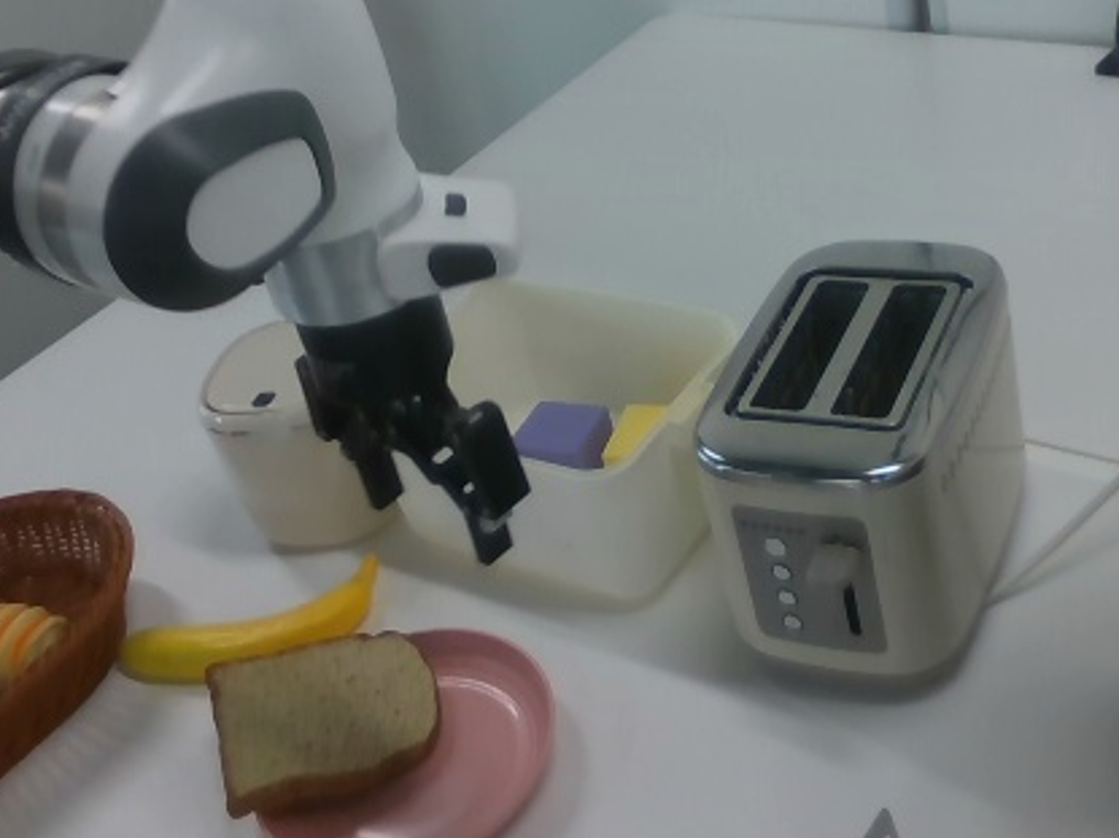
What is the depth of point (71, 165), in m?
0.681
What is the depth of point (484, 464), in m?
0.829
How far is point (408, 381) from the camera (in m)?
0.824
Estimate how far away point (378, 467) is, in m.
0.935
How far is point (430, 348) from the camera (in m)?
0.827
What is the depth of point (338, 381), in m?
0.823
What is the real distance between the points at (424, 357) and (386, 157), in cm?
11.0
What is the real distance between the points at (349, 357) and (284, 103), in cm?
15.3
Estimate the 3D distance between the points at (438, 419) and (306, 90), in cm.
19.7
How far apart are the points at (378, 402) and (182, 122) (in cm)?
20.3
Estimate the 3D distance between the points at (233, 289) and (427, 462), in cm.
17.8
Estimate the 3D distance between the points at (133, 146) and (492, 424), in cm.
24.4
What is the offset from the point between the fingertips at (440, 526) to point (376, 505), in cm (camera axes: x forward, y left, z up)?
2.0, 3.9, 1.0
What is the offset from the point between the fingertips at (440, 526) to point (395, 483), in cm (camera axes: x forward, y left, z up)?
2.7, 2.9, 2.2
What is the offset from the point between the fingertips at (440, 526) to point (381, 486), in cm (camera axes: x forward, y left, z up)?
1.9, 3.6, 2.1
